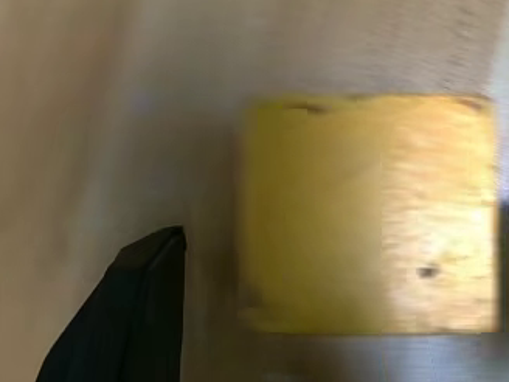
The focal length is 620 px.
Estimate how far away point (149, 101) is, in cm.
13.6
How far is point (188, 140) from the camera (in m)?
0.136
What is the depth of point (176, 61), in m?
0.137
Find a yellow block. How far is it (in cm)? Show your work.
Position in the image: (367, 238)
Endpoints: (242, 215), (495, 215)
Apparent size = 495 − 242 = 253 px
Physical size ≈ 4.2 cm
Depth = focal length × physical size ÷ apparent size = 620 × 4.2 ÷ 253 = 10.3 cm
